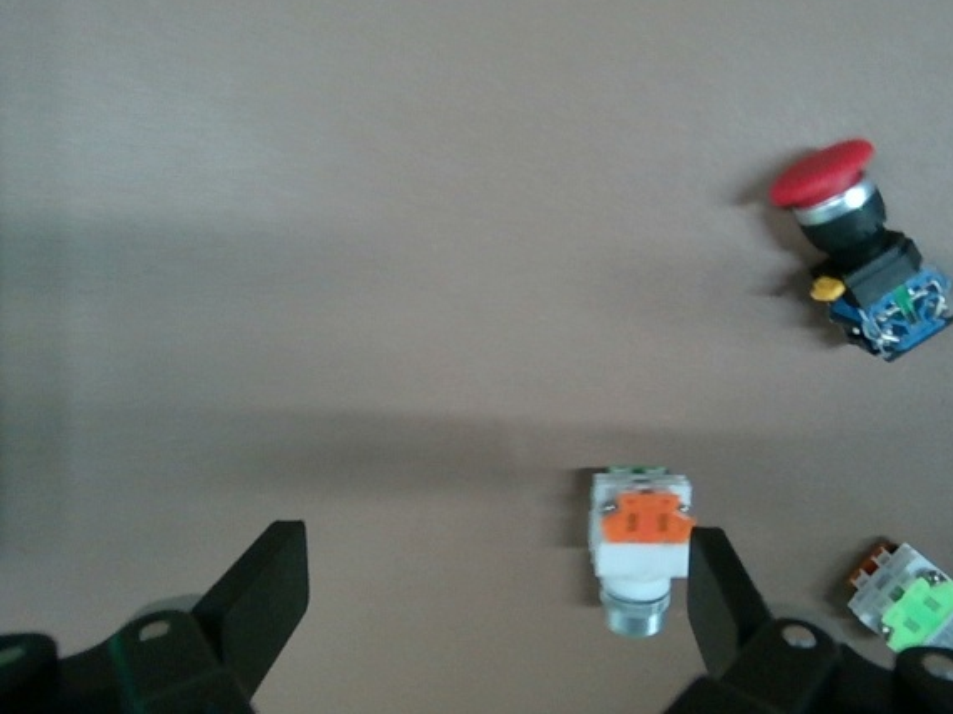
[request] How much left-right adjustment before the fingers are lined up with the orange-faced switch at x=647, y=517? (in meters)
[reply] right: 0.051 m
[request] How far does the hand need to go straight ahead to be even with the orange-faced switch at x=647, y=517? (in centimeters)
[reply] approximately 7.9 cm
